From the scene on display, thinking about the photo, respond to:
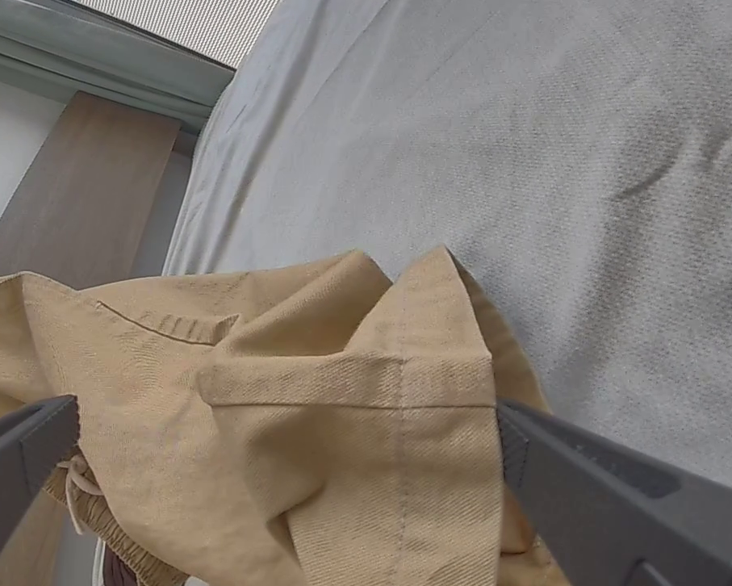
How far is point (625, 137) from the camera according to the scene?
0.473ft

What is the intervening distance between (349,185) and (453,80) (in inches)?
4.71

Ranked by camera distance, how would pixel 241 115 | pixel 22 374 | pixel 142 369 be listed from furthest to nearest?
pixel 241 115 → pixel 22 374 → pixel 142 369

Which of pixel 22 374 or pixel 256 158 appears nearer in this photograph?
pixel 22 374

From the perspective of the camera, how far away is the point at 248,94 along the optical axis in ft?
2.643

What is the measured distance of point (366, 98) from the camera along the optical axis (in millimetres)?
333

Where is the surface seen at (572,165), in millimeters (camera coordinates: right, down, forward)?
(87, -48, 164)

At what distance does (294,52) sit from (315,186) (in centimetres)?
35.4

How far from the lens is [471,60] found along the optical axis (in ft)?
0.746

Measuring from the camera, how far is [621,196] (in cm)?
14.4

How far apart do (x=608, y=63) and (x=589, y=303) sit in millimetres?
98

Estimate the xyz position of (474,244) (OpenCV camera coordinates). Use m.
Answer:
(0.053, -0.022, 0.205)

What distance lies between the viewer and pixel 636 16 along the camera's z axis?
13.9 cm

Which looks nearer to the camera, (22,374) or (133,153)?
(22,374)

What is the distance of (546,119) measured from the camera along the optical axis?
0.178m

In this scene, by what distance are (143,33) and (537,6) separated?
51.41 inches

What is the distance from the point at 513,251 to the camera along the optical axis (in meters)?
0.185

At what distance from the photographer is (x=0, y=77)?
940 millimetres

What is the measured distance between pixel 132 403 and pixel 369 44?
353 mm

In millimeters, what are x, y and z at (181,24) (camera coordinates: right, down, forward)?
(-549, -818, 1028)

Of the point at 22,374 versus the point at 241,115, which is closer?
the point at 22,374

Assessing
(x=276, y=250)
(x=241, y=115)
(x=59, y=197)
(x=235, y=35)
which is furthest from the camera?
(x=235, y=35)

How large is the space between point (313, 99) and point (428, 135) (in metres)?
0.246
